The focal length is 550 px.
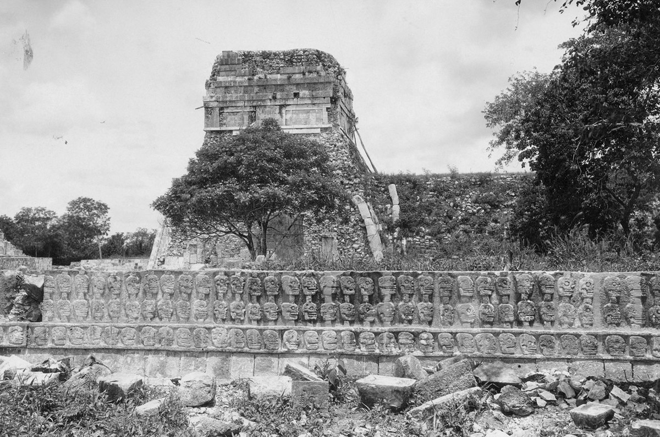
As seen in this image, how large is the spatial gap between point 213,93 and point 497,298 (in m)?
17.3

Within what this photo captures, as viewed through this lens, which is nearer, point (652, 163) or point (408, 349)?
point (408, 349)

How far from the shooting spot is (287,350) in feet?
22.3

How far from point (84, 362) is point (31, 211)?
4306 cm

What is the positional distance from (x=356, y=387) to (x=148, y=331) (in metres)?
3.02

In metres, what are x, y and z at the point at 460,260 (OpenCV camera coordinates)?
(1.76, 0.57, 7.45)

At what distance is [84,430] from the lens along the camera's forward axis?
4.59 metres

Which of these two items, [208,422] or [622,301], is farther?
[622,301]

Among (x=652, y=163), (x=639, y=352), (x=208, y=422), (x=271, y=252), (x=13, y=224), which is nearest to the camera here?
(x=208, y=422)

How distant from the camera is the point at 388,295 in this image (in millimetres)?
6762

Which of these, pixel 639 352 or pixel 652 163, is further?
pixel 652 163

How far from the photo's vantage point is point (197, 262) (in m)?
19.2

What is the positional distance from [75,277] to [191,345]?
1.95 meters

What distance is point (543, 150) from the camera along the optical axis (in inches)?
581

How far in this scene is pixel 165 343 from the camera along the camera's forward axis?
7082 millimetres

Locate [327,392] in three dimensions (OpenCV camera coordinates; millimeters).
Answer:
(-24, 1659, 5277)

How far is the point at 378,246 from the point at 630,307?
39.7ft

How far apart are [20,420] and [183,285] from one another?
282 cm

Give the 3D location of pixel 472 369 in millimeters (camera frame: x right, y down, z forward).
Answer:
(1514, 1601, 5855)

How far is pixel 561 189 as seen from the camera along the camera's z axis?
14.9 meters

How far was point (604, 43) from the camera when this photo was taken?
42.3ft

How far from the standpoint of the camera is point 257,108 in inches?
830

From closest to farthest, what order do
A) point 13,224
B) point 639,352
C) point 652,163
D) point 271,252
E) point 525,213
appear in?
1. point 639,352
2. point 652,163
3. point 271,252
4. point 525,213
5. point 13,224
